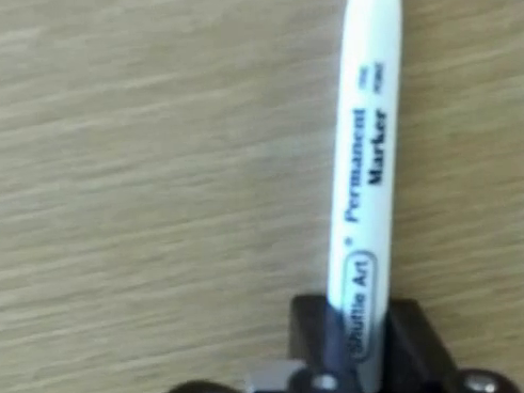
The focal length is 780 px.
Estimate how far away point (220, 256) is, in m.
0.17
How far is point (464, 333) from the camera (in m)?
0.17
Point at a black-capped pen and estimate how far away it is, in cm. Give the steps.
Position in the image: (366, 157)
Opposite edges: (333, 175), (394, 178)
Span in the image = √((394 - 333)² + (178 - 175)²) = 61 px
Real span ≈ 1.2 cm
Distance from the camera = focal length × real span / span in the image = 780 × 1.2 / 61 = 15.3 cm
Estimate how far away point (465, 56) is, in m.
0.16
